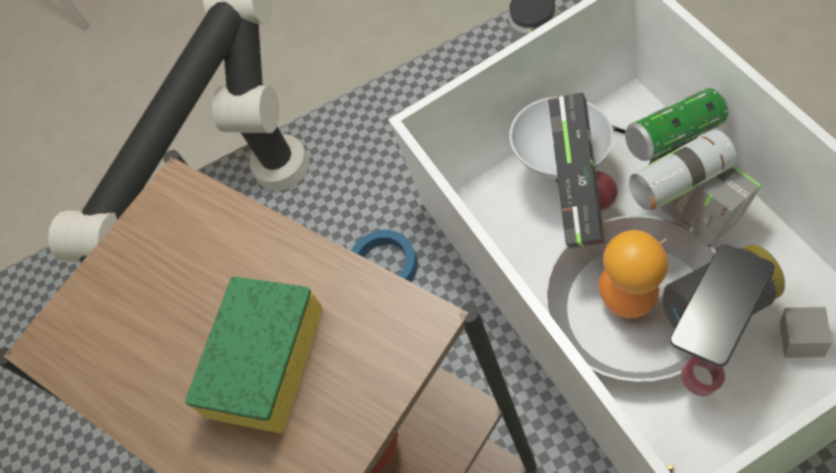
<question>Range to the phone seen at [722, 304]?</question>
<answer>Estimated at 1012 millimeters.</answer>
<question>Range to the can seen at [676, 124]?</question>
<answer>Estimated at 1118 millimeters.</answer>
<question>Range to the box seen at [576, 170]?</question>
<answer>Estimated at 1138 millimeters.</answer>
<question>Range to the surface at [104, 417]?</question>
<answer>Estimated at 742 millimeters.</answer>
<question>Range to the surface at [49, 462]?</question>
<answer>Estimated at 1277 millimeters.</answer>
